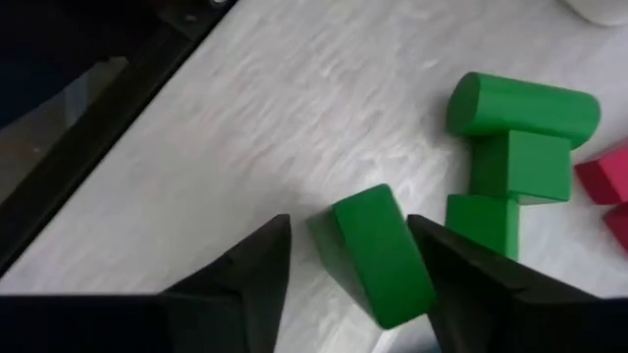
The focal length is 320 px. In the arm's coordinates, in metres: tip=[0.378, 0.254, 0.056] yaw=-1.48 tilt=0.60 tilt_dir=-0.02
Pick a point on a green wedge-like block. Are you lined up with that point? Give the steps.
Green wedge-like block: pixel (378, 256)
Going straight down, the gripper lands at: (343, 229)
Error right in the image ~ 0.000 m
Error up in the image ~ -0.008 m
Image right, in the arm's axes = (cos(yaw), sin(yaw)) = (cos(-1.48), sin(-1.48)) = (0.091, -0.996)
Image up, in the arm's axes = (-sin(yaw), cos(yaw)) = (0.996, 0.091)
Move = error right * image right + error up * image up = 0.000 * (0.091, -0.996) + (-0.008) * (0.996, 0.091) = (-0.008, -0.001) m
Target = tip + move = (0.378, 0.254) + (-0.008, -0.001) = (0.370, 0.253) m
Distance to move = sqrt((-0.008)**2 + (-0.001)**2) = 0.008 m
Lined up (within 0.02 m)? 0.008 < 0.02, so yes
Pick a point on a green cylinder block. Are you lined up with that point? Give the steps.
Green cylinder block: pixel (522, 106)
Going straight down, the gripper lands at: (343, 229)
Error right in the image ~ 0.089 m
Error up in the image ~ 0.058 m
Image right, in the arm's axes = (cos(yaw), sin(yaw)) = (cos(-1.48), sin(-1.48)) = (0.091, -0.996)
Image up, in the arm's axes = (-sin(yaw), cos(yaw)) = (0.996, 0.091)
Move = error right * image right + error up * image up = 0.089 * (0.091, -0.996) + 0.058 * (0.996, 0.091) = (0.066, -0.083) m
Target = tip + move = (0.378, 0.254) + (0.066, -0.083) = (0.444, 0.171) m
Distance to move = sqrt(0.066**2 + (-0.083)**2) = 0.106 m
Lined up (within 0.02 m)? 0.106 >= 0.02, so no
